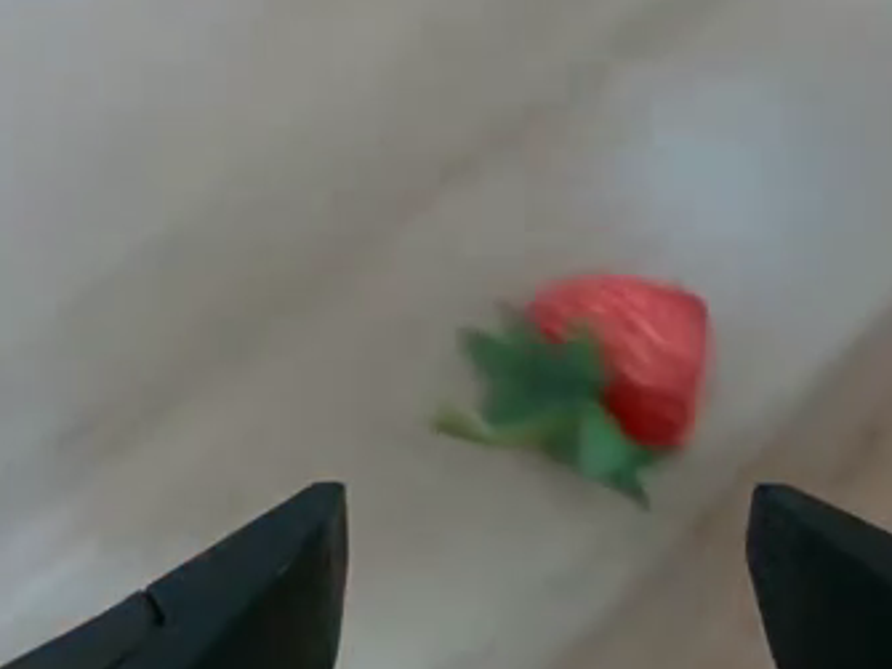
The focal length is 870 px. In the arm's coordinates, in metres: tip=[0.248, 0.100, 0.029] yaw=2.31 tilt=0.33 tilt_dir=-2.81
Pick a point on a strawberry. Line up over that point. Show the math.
Strawberry: pixel (592, 366)
Spot straight below the gripper: (510, 472)
Error right in the picture ~ 0.013 m
Error up in the picture ~ 0.019 m
Picture right, in the arm's axes = (cos(yaw), sin(yaw)) = (cos(2.31), sin(2.31)) = (-0.674, 0.739)
Picture up, in the arm's axes = (-sin(yaw), cos(yaw)) = (-0.739, -0.674)
Move = error right * picture right + error up * picture up = 0.013 * (-0.674, 0.739) + 0.019 * (-0.739, -0.674) = (-0.023, -0.003) m
New position = tip + move = (0.248, 0.100) + (-0.023, -0.003) = (0.225, 0.097) m
Distance to move = sqrt((-0.023)**2 + (-0.003)**2) = 0.023 m
Lined up already (within 0.02 m)? 0.023 >= 0.02, so no
